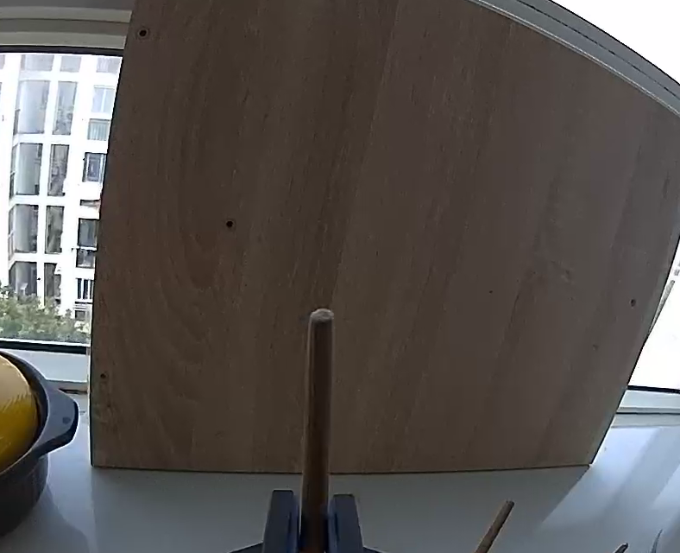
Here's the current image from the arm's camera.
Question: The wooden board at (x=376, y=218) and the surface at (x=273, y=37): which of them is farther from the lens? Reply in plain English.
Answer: Looks like the wooden board at (x=376, y=218).

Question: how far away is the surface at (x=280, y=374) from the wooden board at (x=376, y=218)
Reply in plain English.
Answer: roughly 14.0 centimetres

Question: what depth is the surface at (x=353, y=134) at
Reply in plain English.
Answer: Looks like 36.6 centimetres.

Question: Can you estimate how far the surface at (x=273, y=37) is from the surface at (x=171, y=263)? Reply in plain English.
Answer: Close to 16.9 centimetres.

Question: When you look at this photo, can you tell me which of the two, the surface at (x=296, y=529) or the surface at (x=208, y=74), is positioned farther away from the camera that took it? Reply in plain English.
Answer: The surface at (x=208, y=74) is further.

